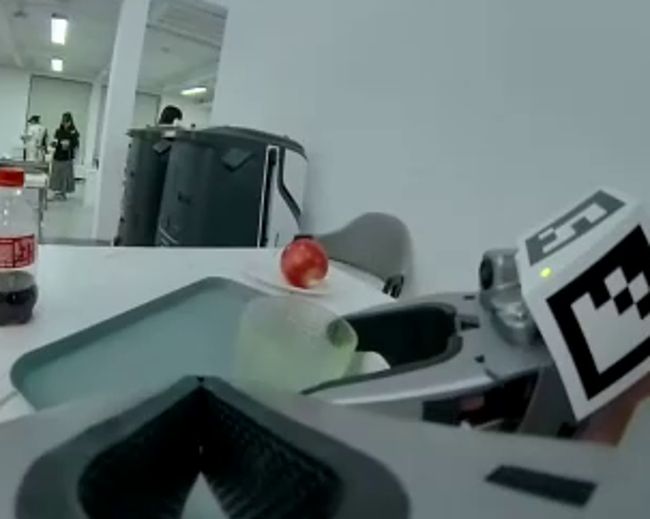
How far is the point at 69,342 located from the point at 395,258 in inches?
52.82

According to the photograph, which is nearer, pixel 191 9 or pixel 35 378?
pixel 35 378

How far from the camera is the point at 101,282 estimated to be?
37.3 centimetres

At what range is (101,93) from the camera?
386.7 cm

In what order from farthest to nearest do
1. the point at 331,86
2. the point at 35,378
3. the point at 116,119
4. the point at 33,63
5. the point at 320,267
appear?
1. the point at 33,63
2. the point at 116,119
3. the point at 331,86
4. the point at 320,267
5. the point at 35,378

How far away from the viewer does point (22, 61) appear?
2.744 meters

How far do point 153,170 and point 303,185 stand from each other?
95.8cm

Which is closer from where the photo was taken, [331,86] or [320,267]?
[320,267]

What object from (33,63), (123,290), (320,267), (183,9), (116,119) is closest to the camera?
(123,290)

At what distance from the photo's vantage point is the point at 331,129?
177.9cm

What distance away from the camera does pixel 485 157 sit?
128.9cm

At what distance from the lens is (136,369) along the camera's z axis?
0.253m

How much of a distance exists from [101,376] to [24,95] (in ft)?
19.609

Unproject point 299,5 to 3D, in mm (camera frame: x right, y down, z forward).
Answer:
(-47, -1680, 1838)

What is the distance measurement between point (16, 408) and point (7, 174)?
7.97 inches

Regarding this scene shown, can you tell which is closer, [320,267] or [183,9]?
[320,267]

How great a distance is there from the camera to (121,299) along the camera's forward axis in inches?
13.85

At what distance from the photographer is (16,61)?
8.908ft

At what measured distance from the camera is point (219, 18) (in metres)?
2.646

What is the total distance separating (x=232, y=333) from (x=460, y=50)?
1.503 m

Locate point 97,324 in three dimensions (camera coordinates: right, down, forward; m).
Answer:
(-0.216, 0.072, 0.264)

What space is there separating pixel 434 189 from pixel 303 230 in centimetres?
79.4

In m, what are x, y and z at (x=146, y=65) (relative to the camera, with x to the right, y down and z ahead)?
(-2.715, -3.247, 4.177)
